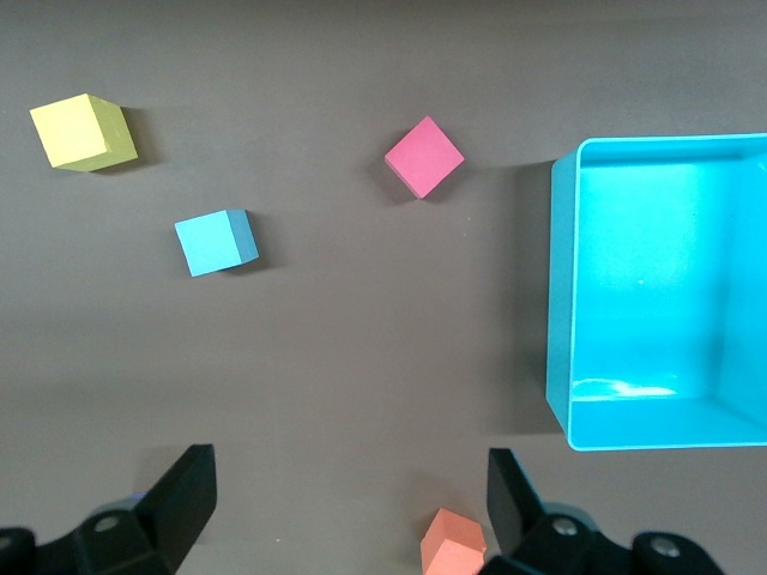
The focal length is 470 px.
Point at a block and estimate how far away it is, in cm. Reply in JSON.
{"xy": [84, 132], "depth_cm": 47.2}
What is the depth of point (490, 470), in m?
0.141
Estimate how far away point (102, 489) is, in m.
0.615
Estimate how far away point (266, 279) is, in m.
0.564
